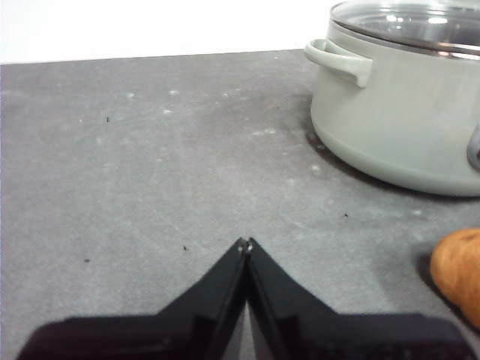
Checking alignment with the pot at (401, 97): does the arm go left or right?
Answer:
right
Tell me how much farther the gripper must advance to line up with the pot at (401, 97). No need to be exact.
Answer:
around 169 mm
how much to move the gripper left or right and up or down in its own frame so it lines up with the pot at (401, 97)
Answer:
right 127 mm / up 38 mm
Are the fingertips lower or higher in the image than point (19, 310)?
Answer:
higher
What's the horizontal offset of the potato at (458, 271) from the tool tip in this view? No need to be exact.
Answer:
right 138 mm
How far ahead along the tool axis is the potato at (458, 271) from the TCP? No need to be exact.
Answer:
around 71 mm
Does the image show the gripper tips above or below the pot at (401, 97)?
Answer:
below
